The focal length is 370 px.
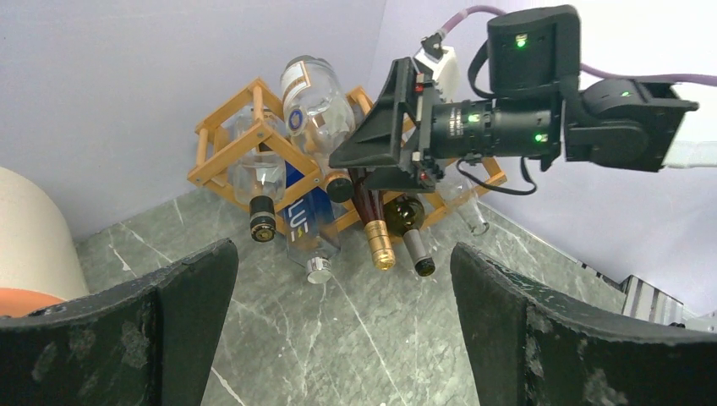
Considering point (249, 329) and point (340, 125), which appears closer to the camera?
point (340, 125)

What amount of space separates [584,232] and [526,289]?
77.2 centimetres

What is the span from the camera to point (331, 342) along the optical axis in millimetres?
501

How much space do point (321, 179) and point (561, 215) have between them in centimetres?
53.6

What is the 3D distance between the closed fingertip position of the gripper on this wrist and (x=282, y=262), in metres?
0.455

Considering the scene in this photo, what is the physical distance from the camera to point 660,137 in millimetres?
287

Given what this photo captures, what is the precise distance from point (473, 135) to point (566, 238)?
562 millimetres

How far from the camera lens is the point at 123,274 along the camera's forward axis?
51.6 centimetres

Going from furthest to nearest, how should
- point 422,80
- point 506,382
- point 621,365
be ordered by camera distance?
1. point 422,80
2. point 506,382
3. point 621,365

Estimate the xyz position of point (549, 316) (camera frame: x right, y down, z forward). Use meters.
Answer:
(0.040, 0.023, 0.076)

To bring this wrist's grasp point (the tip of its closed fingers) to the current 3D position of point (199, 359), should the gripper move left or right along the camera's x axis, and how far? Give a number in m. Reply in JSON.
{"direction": "left", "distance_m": 0.043}

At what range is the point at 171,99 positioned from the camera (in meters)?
0.543

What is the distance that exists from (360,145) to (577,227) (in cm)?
60.2

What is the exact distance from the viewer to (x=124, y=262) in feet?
1.738

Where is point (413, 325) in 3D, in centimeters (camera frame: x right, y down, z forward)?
(8.4, 17.9, 54.6)

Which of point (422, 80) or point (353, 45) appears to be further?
point (353, 45)

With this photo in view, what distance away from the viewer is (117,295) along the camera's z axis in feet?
0.284

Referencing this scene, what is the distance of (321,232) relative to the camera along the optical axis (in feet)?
1.671

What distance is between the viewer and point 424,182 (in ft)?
1.321

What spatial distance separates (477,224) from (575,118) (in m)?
0.243

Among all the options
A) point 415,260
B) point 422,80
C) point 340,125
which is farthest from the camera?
point 415,260

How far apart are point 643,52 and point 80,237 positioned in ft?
2.986

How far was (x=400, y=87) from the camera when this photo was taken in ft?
1.104

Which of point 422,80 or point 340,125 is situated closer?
point 422,80

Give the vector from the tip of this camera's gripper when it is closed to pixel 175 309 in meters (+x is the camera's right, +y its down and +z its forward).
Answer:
(-0.043, 0.010, -0.052)

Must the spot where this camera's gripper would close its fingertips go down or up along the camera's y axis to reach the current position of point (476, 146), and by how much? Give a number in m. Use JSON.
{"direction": "up", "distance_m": 0.073}

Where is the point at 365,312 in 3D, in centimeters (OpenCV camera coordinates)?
(1.2, 16.0, 54.7)
